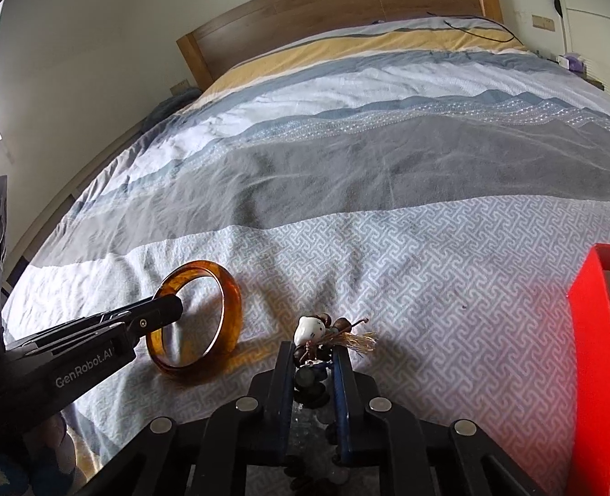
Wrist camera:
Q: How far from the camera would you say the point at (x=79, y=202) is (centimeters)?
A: About 68.1 cm.
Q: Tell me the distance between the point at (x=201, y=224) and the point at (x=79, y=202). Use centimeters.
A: About 78.7 cm.
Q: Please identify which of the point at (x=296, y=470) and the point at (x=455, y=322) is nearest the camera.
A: The point at (x=296, y=470).
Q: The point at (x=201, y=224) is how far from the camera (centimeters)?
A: About 24.4 cm.
